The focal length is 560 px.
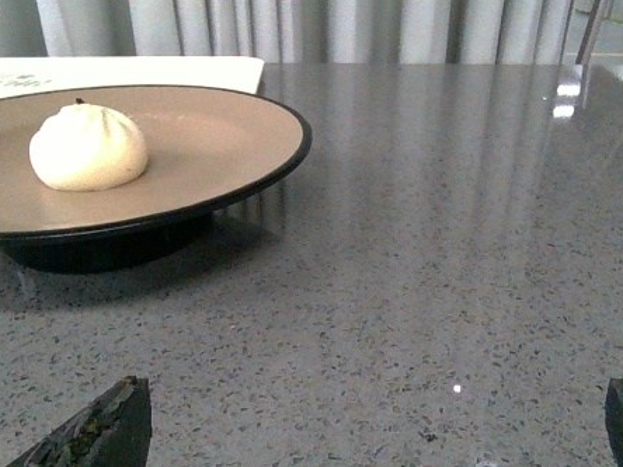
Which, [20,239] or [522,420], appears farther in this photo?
[20,239]

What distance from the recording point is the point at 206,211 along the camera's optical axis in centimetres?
23.1

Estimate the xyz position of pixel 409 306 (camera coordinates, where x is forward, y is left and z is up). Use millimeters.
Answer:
(239, -42, -32)

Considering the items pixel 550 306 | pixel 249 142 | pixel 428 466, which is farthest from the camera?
pixel 249 142

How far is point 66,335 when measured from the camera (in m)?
0.221

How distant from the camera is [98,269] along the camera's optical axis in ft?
0.867

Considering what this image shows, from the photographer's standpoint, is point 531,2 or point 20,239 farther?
point 531,2

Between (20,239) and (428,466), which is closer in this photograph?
(428,466)

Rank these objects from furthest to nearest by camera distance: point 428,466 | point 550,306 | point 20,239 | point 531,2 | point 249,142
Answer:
point 531,2
point 249,142
point 550,306
point 20,239
point 428,466

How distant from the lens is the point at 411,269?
0.873 ft

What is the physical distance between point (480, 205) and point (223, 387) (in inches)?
8.07

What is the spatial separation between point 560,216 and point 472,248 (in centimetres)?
7.2

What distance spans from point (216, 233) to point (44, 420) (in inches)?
5.47

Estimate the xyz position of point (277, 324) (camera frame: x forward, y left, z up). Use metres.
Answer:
(0.227, 0.014, -0.037)

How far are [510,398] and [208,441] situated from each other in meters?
0.103

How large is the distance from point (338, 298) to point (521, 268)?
0.305 feet

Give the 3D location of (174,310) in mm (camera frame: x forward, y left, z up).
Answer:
(236, 58, -33)

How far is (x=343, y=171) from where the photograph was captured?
1.255 ft

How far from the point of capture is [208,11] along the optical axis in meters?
0.694

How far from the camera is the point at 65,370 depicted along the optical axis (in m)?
0.202

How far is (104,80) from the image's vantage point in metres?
0.604

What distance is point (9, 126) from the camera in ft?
1.134

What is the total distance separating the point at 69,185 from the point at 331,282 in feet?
0.462
